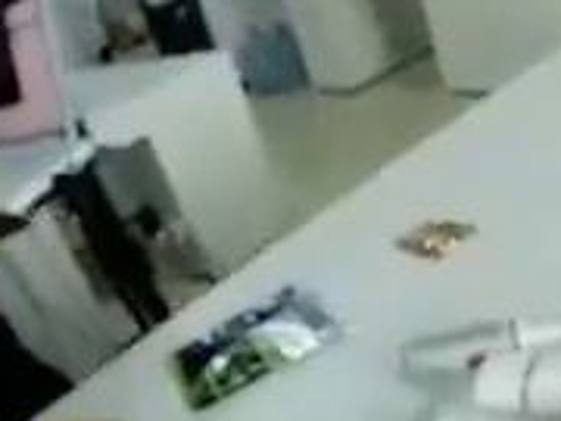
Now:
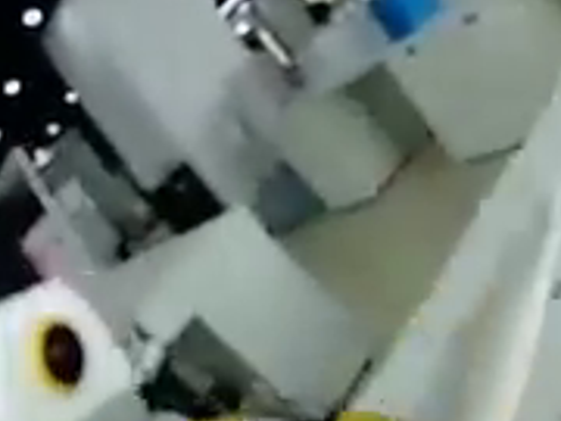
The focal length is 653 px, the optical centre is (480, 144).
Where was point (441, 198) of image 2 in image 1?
[412, 113]
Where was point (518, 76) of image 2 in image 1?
[532, 30]
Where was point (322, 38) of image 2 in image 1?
out of view
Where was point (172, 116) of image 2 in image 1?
out of view
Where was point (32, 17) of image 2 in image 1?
out of view
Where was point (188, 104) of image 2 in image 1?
out of view
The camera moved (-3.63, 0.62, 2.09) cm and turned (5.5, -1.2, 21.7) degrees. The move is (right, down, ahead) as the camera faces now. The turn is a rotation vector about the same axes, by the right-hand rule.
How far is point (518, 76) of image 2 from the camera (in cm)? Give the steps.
Match in image 1: (532, 30)
Lens distortion: small
Corrected for the turn = (532, 30) rotated by (-5.5, 1.2, -21.7) degrees = (511, 79)
Shift in x = 511 - 518 = -7 px, too small to triangulate
Depth ~ 295.1 cm
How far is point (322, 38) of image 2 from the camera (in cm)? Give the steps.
Match in image 1: out of view, so can't triangulate
Depth ~ 365.9 cm
